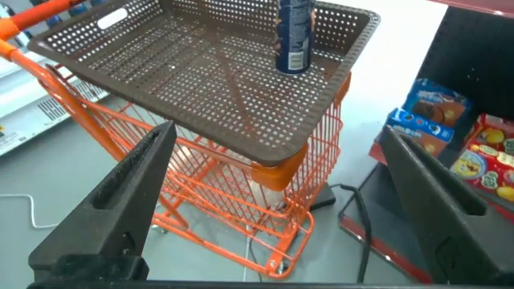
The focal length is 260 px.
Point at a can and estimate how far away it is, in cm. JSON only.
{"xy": [295, 13], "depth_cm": 37.6}
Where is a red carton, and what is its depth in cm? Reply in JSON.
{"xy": [491, 132], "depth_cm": 62.0}
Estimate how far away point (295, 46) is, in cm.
41.9
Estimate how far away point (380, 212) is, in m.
1.030
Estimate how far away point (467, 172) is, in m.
0.603
